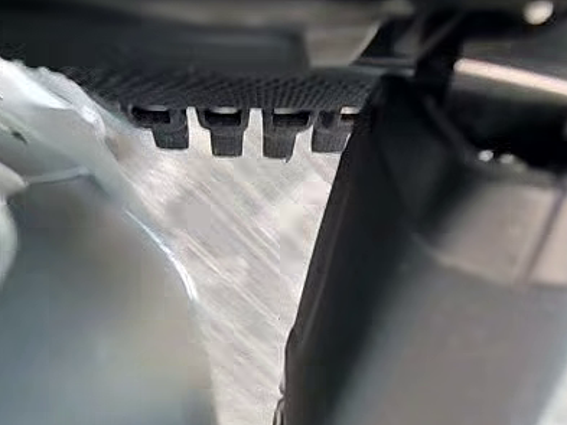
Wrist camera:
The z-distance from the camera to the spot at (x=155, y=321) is 9 centimeters.
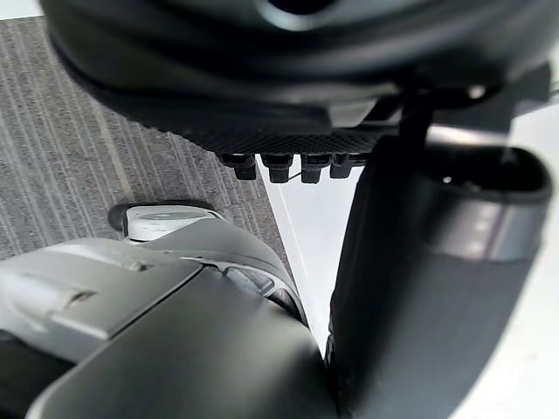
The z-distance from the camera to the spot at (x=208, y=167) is 59 centimeters.
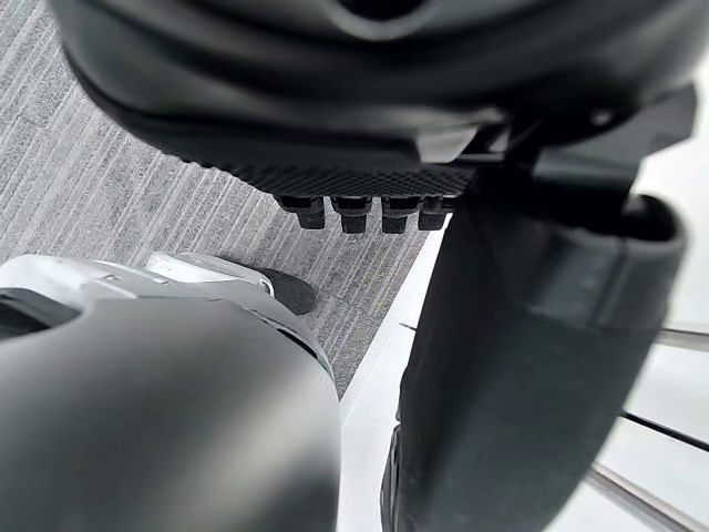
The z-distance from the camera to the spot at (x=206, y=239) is 59 centimeters.
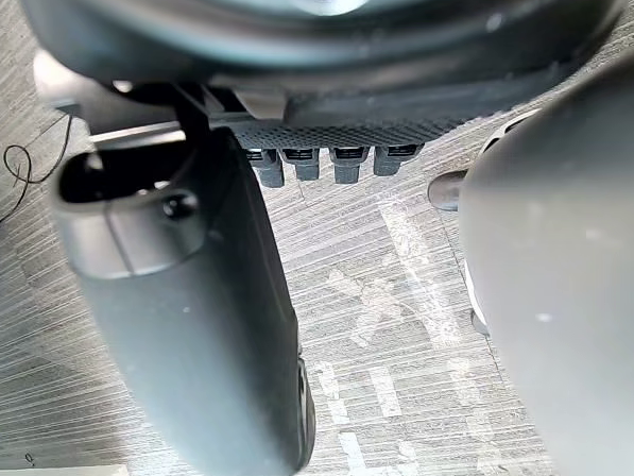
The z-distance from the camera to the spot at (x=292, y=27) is 4 centimeters.
